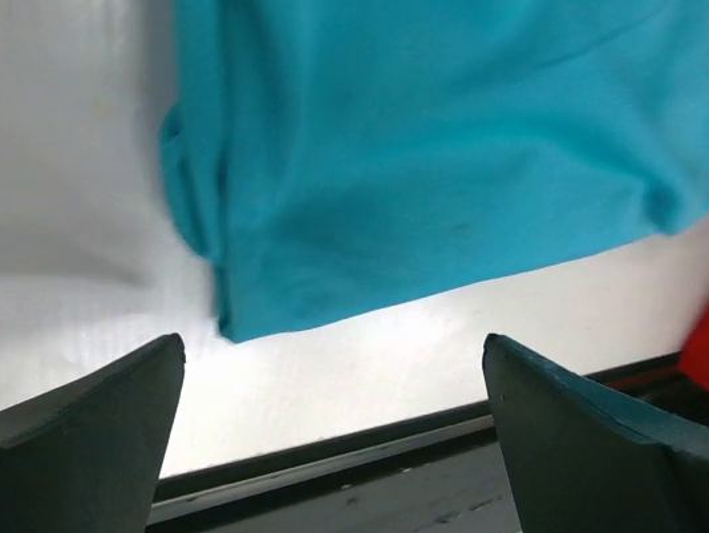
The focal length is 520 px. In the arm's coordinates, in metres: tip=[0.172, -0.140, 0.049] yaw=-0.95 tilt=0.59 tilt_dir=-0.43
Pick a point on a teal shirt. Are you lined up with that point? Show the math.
Teal shirt: at (441, 130)
Where the gripper would land: (289, 295)
Gap right in the picture ≈ 0.054 m
Gap up in the picture ≈ 0.046 m
Picture right, in the arm's axes = (cos(yaw), sin(yaw)) = (cos(-0.95), sin(-0.95)) = (0.582, -0.813)
Picture up, in the arm's axes = (-sin(yaw), cos(yaw)) = (0.813, 0.582)
Move = gap right × picture right + gap up × picture up = 0.054 × (0.582, -0.813) + 0.046 × (0.813, 0.582) = (0.069, -0.017) m
Target = tip + move = (0.172, -0.140) + (0.069, -0.017) = (0.241, -0.157) m
Distance to move = √(0.069² + (-0.017)²) = 0.071 m
Lined up (within 0.02 m)? 0.071 ≥ 0.02, so no
